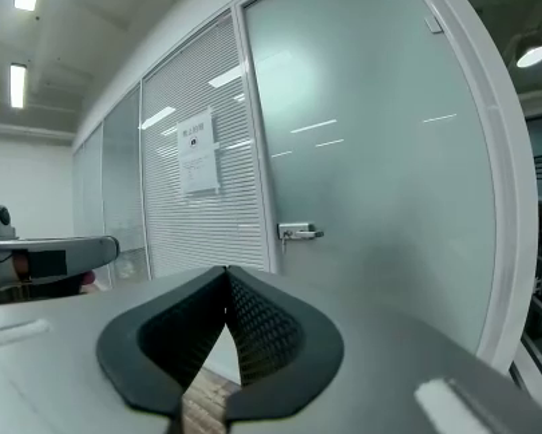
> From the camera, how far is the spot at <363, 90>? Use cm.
54.3 centimetres
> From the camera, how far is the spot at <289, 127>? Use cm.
67.8 centimetres
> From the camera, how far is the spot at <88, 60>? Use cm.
135.3 centimetres
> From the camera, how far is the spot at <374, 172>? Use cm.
58.7 centimetres
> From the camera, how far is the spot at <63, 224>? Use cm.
234.2 centimetres
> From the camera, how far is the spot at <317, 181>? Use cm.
67.1 centimetres
